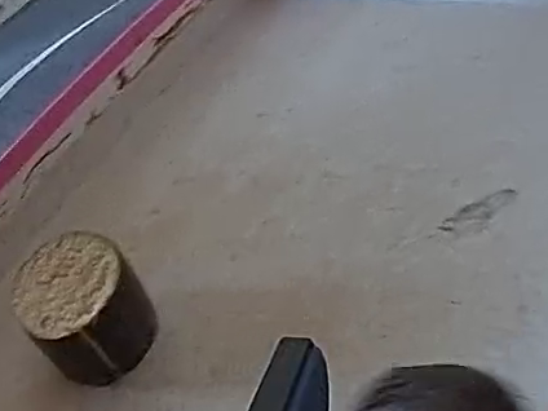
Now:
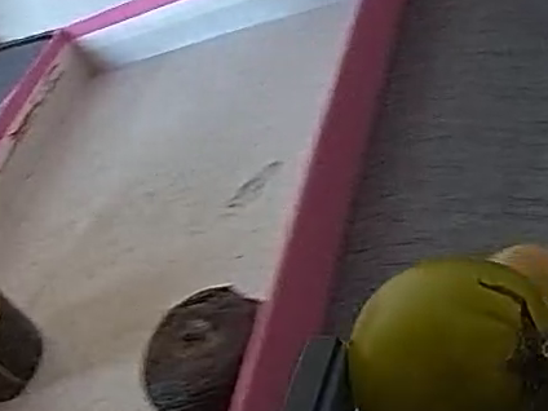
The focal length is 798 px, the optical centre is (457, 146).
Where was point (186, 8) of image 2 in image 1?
out of view
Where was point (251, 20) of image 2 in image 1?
out of view
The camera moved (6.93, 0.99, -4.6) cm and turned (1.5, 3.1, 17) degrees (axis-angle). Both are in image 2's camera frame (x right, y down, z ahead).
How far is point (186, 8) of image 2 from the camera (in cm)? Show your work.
In image 1: out of view, so can't triangulate
Depth ≈ 34.7 cm
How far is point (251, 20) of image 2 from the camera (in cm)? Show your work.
In image 1: out of view, so can't triangulate
Depth ≈ 34.6 cm
